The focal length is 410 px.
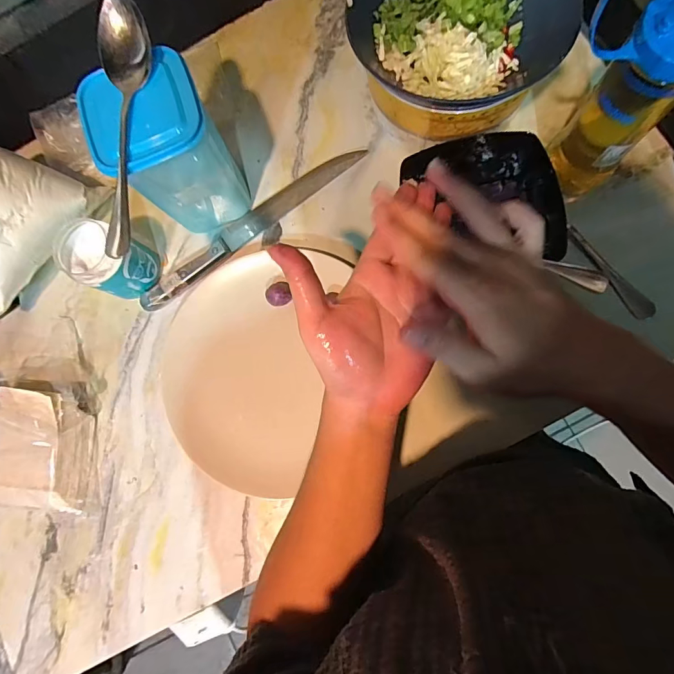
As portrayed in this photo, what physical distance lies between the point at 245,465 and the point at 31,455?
0.721 feet

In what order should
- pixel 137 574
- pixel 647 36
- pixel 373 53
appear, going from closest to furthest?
pixel 647 36 → pixel 373 53 → pixel 137 574

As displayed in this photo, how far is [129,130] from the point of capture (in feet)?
1.08

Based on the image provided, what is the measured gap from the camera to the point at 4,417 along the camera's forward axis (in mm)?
435

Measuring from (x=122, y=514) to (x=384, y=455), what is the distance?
0.32 m

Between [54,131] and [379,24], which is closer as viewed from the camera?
[379,24]

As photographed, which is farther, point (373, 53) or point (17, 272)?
point (17, 272)

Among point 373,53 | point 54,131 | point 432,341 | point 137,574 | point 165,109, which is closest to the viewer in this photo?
point 432,341

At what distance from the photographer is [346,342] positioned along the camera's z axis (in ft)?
0.84

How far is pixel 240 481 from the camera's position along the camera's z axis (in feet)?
1.59

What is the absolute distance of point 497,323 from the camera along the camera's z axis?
0.24m

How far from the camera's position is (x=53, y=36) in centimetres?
44.7

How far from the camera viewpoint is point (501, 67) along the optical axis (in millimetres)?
373

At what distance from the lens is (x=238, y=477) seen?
1.588 feet

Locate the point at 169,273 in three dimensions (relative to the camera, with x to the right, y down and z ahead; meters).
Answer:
(-0.190, -0.072, 0.468)

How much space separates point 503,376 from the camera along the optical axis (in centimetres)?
23.9

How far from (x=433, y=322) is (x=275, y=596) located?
0.764 ft

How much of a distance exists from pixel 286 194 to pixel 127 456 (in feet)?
1.12

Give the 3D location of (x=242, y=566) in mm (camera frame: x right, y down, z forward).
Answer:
(-96, 235, 421)

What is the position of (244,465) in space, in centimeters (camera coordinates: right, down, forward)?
(-11.0, 15.3, 49.0)

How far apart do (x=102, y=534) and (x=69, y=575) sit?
54mm

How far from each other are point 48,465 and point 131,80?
37.0cm

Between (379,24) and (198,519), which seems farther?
(198,519)
